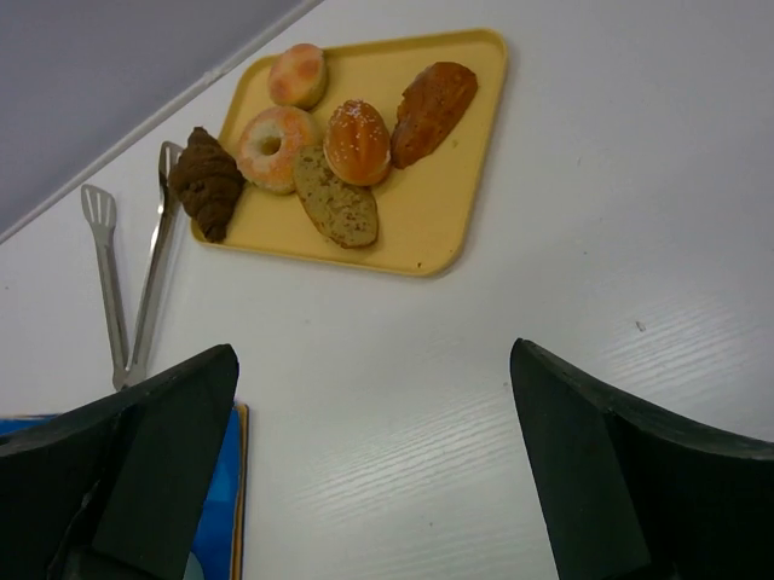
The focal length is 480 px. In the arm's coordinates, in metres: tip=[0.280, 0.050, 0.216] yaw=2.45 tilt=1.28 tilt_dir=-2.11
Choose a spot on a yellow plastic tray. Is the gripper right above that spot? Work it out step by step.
Yellow plastic tray: pixel (426, 198)
Spot straight below the gripper: (520, 416)
Offset right in the image: about -0.053 m
Offset up in the image: about 0.173 m
Image right, in the arm's axes = (cos(yaw), sin(yaw)) = (cos(2.45), sin(2.45)) = (-0.770, 0.638)
Image up, in the arm's axes = (-sin(yaw), cos(yaw)) = (-0.638, -0.770)
Move = offset right * image right + offset up * image up = -0.053 * (-0.770, 0.638) + 0.173 * (-0.638, -0.770) = (-0.070, -0.167) m
Target = tip + move = (0.280, 0.050) + (-0.070, -0.167) = (0.210, -0.117) m
Distance to move = sqrt((-0.070)^2 + (-0.167)^2) = 0.181 m
Lined up (within 0.02 m)? 0.181 >= 0.02, so no
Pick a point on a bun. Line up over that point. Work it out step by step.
Bun: pixel (356, 144)
Spot straight below the gripper: (520, 416)
Offset right in the image: about -0.090 m
Offset up in the image: about 0.206 m
Image right, in the arm's axes = (cos(yaw), sin(yaw)) = (cos(2.45), sin(2.45)) = (-0.770, 0.638)
Image up, in the arm's axes = (-sin(yaw), cos(yaw)) = (-0.638, -0.770)
Move = offset right * image right + offset up * image up = -0.090 * (-0.770, 0.638) + 0.206 * (-0.638, -0.770) = (-0.062, -0.216) m
Target = tip + move = (0.280, 0.050) + (-0.062, -0.216) = (0.218, -0.166) m
Distance to move = sqrt((-0.062)^2 + (-0.216)^2) = 0.225 m
Lined up already (within 0.02 m)? 0.225 >= 0.02, so no
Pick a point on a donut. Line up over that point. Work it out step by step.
Donut: pixel (275, 135)
Spot straight below the gripper: (520, 416)
Offset right in the image: about -0.184 m
Offset up in the image: about 0.259 m
Image right, in the arm's axes = (cos(yaw), sin(yaw)) = (cos(2.45), sin(2.45)) = (-0.770, 0.638)
Image up, in the arm's axes = (-sin(yaw), cos(yaw)) = (-0.638, -0.770)
Move = offset right * image right + offset up * image up = -0.184 * (-0.770, 0.638) + 0.259 * (-0.638, -0.770) = (-0.024, -0.317) m
Target = tip + move = (0.280, 0.050) + (-0.024, -0.317) = (0.256, -0.267) m
Distance to move = sqrt((-0.024)^2 + (-0.317)^2) = 0.318 m
Lined up already (within 0.02 m)? 0.318 >= 0.02, so no
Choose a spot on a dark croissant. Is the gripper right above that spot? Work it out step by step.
Dark croissant: pixel (206, 178)
Spot straight below the gripper: (520, 416)
Offset right in the image: about -0.257 m
Offset up in the image: about 0.231 m
Image right, in the arm's axes = (cos(yaw), sin(yaw)) = (cos(2.45), sin(2.45)) = (-0.770, 0.638)
Image up, in the arm's axes = (-sin(yaw), cos(yaw)) = (-0.638, -0.770)
Move = offset right * image right + offset up * image up = -0.257 * (-0.770, 0.638) + 0.231 * (-0.638, -0.770) = (0.051, -0.342) m
Target = tip + move = (0.280, 0.050) + (0.051, -0.342) = (0.331, -0.292) m
Distance to move = sqrt(0.051^2 + (-0.342)^2) = 0.346 m
Lined up (within 0.02 m)? 0.346 >= 0.02, so no
